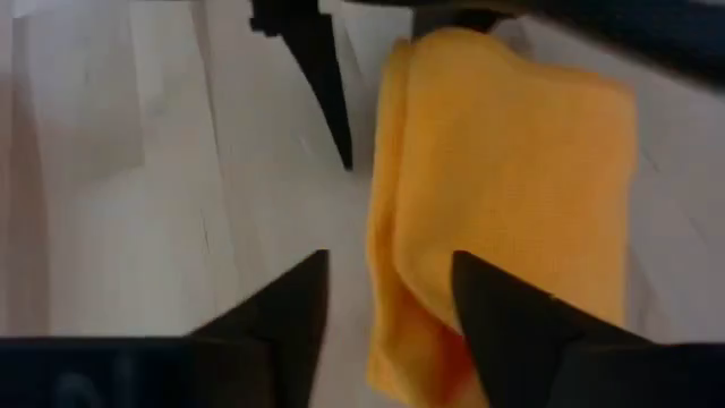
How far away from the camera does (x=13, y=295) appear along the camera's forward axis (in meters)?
0.21

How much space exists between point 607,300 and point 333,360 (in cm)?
12.1

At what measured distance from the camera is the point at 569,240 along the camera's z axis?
5.57 inches

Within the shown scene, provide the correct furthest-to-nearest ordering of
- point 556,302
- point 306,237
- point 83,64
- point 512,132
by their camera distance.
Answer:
point 83,64
point 306,237
point 512,132
point 556,302

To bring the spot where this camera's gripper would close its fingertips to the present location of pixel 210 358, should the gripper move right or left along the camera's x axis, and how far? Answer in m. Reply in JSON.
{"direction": "left", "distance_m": 0.026}

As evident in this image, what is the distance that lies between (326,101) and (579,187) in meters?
0.11

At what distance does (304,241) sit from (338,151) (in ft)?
0.17

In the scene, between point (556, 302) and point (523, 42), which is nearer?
point (556, 302)

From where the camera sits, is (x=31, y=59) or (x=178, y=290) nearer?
(x=178, y=290)

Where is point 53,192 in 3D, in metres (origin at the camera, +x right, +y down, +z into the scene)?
(-0.190, -0.010, 0.221)

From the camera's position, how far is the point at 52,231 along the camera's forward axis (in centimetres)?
21.4

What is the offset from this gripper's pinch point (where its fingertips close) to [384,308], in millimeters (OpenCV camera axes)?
(-3, 20, 33)

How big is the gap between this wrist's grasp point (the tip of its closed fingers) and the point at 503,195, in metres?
0.06

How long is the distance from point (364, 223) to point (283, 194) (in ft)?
0.16

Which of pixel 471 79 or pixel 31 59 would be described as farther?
pixel 31 59

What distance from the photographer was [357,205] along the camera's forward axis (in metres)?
0.19

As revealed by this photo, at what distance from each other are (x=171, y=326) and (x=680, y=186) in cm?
25.9

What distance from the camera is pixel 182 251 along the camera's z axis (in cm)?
19.8

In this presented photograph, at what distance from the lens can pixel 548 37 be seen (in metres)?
0.20

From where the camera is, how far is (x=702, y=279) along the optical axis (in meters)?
0.16

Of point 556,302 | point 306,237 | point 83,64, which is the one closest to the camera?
point 556,302

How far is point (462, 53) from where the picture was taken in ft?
0.47

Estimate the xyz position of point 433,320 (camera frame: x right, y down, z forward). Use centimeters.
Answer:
(2.6, 4.4, 14.2)

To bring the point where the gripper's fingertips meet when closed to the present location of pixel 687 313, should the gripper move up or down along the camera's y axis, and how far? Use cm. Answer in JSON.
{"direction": "down", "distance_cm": 2.7}

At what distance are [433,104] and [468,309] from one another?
0.270 feet

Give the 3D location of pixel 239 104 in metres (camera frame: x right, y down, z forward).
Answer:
(-0.075, -0.061, 0.218)

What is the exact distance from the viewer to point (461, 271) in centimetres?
9.4
